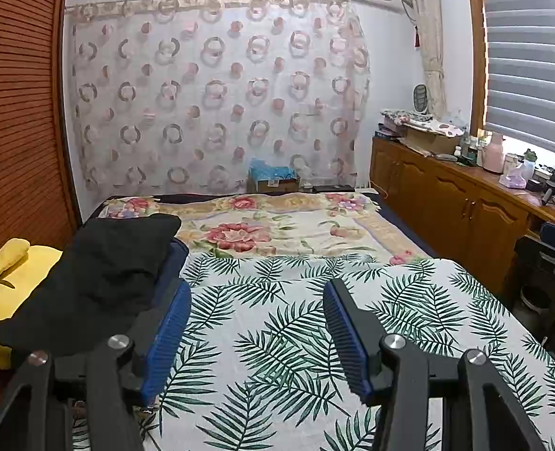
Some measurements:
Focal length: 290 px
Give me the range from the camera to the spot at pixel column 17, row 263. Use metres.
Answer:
It's about 0.52 m away.
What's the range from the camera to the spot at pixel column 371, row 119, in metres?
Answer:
Around 2.19 m.
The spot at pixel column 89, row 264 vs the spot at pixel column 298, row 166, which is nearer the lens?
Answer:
Closer: the spot at pixel column 89, row 264
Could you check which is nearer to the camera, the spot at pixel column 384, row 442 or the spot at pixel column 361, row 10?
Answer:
Closer: the spot at pixel column 384, row 442
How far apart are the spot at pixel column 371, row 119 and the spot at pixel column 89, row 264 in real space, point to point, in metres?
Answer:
The distance is about 2.33 m.
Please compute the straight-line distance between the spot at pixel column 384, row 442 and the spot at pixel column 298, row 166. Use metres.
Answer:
It's about 2.22 m.
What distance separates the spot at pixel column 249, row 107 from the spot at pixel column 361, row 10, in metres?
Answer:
Estimated: 1.24 m.
